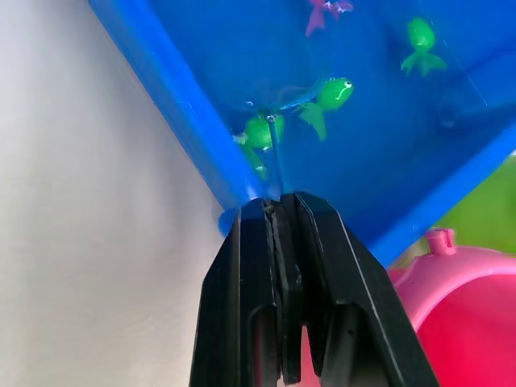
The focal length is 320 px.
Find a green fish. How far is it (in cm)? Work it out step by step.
Location: (422, 35)
Endpoints: (408, 26), (426, 74)
Apparent span = sqrt((426 - 408)^2 + (74 - 26)^2) = 51 px
True span: about 3.4 cm
Distance = focal length * true span / apparent span = 320 * 3.4 / 51 = 21.3 cm
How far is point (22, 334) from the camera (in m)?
0.15
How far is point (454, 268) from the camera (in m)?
0.13
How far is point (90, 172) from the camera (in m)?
0.17
